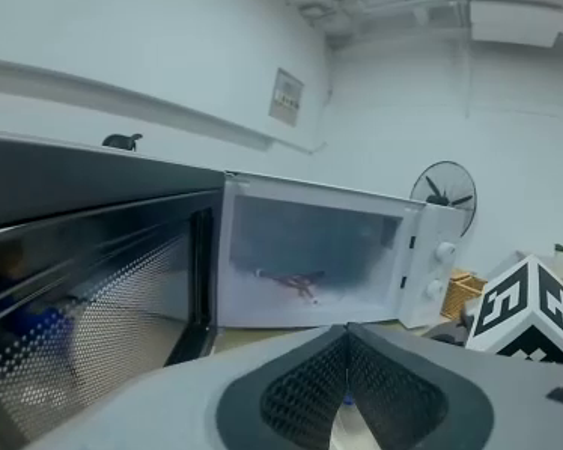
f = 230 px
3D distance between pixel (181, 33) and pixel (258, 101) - 0.93 metres.
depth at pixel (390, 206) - 0.35 metres.
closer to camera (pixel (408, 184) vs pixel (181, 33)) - Pixel (181, 33).
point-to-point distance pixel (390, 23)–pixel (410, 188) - 2.05 metres.
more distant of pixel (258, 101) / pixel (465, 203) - Pixel (258, 101).
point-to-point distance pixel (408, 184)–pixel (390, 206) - 2.12 metres.
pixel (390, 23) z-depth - 1.90 metres.
